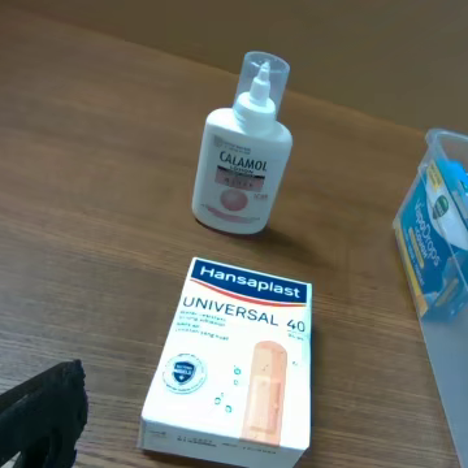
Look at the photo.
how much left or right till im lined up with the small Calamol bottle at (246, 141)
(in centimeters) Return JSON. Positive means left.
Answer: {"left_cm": 3.1}
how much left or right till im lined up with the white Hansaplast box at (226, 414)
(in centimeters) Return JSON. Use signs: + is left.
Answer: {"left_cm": 3.1}
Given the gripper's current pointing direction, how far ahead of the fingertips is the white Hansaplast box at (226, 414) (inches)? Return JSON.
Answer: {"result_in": 2.9}
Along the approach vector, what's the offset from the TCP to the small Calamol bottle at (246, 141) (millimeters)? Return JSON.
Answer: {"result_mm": 215}
